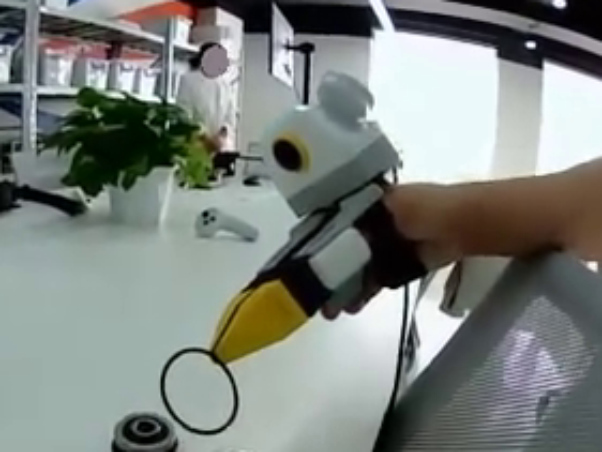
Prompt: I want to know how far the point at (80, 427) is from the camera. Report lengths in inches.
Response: 10.6

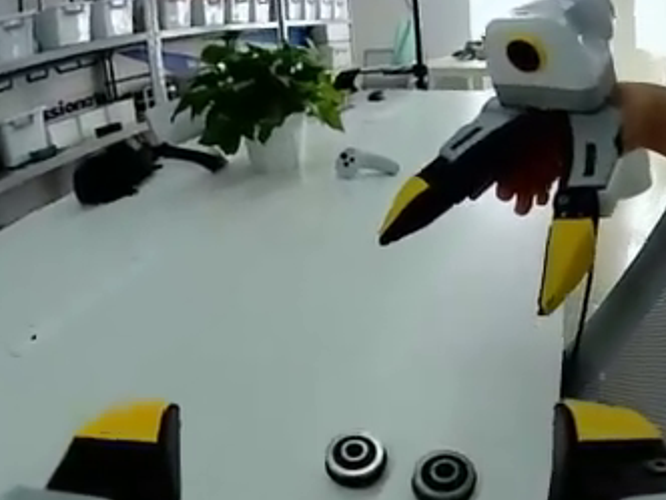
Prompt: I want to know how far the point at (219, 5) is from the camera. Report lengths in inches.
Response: 105.8

